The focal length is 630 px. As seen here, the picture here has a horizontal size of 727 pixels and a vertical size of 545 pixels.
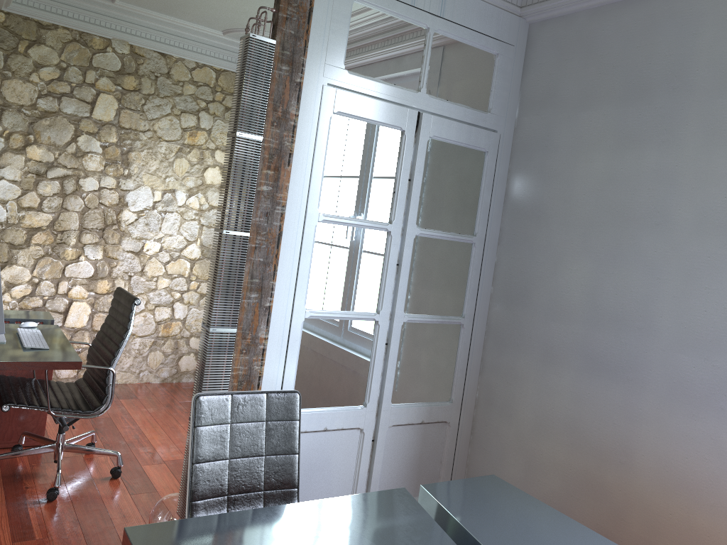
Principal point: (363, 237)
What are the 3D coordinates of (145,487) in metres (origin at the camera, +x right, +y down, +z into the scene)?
(-1.19, 1.37, 3.45)

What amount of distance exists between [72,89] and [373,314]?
10.9ft

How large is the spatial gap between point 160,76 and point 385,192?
309 cm

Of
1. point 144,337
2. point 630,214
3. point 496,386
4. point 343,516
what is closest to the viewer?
point 343,516

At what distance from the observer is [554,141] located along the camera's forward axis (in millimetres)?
3139

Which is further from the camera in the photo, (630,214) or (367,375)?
(367,375)

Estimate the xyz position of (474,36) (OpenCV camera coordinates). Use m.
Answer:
(0.56, -1.01, 3.16)

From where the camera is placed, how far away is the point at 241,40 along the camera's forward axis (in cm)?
258

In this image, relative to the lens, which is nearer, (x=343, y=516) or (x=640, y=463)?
(x=343, y=516)

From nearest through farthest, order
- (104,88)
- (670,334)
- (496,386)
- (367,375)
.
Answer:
(670,334) → (367,375) → (496,386) → (104,88)

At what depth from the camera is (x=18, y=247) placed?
4.76 meters

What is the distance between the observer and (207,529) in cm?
181

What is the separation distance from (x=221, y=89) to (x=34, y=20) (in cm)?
149

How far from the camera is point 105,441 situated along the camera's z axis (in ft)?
13.1

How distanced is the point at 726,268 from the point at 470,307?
4.13 feet

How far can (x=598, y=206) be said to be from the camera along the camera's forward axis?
289 cm

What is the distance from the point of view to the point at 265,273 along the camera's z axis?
265 centimetres

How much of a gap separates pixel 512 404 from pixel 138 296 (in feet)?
11.1

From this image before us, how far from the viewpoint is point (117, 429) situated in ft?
13.9

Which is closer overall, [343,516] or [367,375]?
[343,516]

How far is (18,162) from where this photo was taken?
185 inches

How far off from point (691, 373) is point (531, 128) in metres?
1.43

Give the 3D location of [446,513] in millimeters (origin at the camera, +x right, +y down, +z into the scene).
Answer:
(285, 943, 2146)
